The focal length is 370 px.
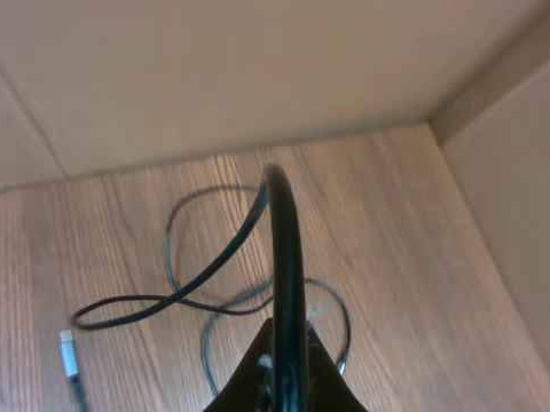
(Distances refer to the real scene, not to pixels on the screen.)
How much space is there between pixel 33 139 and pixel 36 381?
269 mm

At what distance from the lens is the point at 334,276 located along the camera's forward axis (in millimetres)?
543

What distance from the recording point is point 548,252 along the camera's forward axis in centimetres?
51.9

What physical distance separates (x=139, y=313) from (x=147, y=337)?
0.031 meters

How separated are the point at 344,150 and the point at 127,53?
384mm

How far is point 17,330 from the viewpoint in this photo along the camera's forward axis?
43.5cm

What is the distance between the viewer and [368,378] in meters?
0.498

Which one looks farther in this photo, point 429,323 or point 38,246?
point 429,323

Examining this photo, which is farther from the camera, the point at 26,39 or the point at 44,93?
the point at 44,93

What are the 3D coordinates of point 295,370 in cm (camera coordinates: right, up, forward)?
(0.4, -3.0, 6.7)

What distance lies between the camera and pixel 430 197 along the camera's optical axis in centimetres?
63.7

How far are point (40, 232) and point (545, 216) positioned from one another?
68.6cm

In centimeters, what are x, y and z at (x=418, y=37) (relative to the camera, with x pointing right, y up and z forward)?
(18.0, 21.2, 45.5)

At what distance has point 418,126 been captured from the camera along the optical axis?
695mm

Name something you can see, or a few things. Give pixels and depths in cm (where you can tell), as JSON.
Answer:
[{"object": "black cable", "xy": [285, 252]}, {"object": "plug", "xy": [68, 348], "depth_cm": 43.9}]

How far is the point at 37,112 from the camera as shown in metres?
0.386

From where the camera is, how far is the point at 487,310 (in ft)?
1.898

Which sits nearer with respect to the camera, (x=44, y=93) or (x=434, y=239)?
(x=44, y=93)
